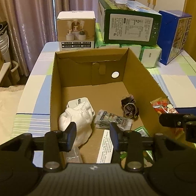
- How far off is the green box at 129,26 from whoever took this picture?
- The green box at 129,26 has a depth from the camera of 414 mm.
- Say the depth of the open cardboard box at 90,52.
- The distance from the camera to the open cardboard box at 90,52 is 366 mm.
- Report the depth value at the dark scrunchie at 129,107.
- The depth of the dark scrunchie at 129,107 is 343 mm.
